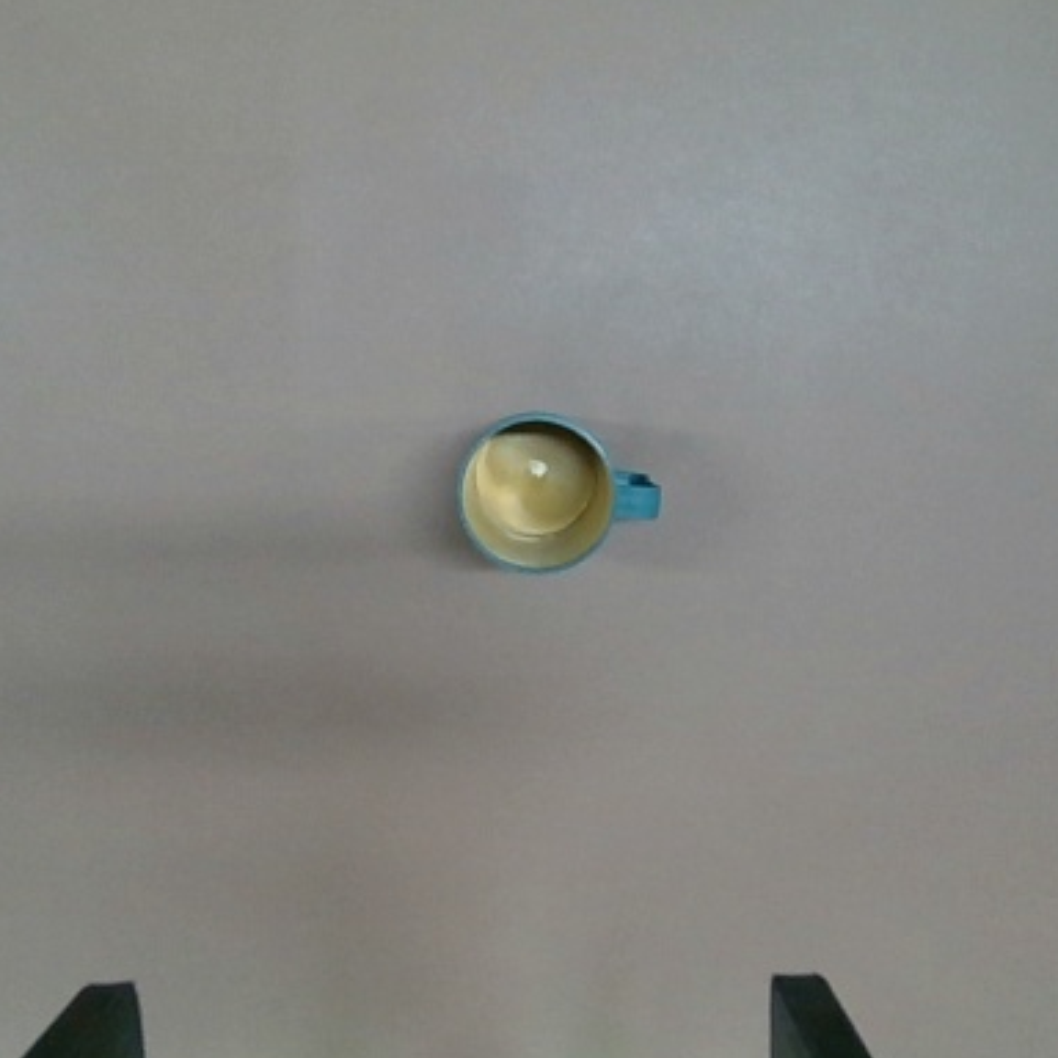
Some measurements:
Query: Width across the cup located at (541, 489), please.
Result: 9.2 centimeters
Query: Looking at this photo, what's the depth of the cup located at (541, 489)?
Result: 62.7 centimeters
